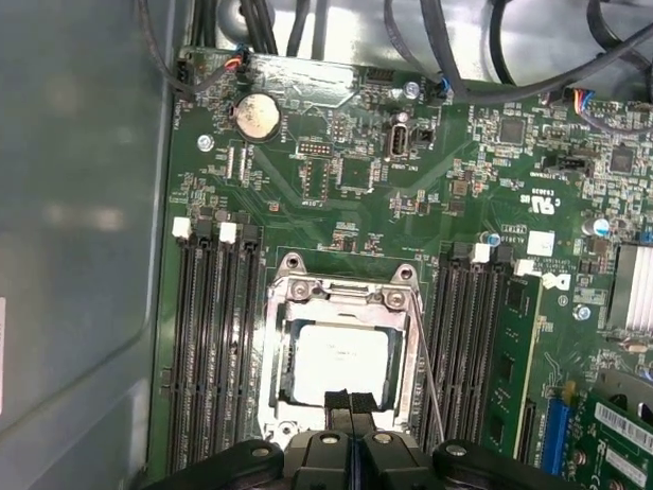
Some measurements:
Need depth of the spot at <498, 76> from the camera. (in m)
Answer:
Roughly 0.214 meters from the viewpoint.
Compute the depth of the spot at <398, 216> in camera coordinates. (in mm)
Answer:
Estimated at 208 millimeters.
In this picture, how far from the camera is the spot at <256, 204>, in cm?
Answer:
I'd estimate 20.4 centimeters.
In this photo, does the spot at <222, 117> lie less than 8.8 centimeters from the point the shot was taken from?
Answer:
No.
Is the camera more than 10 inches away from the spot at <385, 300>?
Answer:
No.
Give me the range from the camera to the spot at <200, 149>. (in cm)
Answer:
Estimated at 20.1 centimeters.
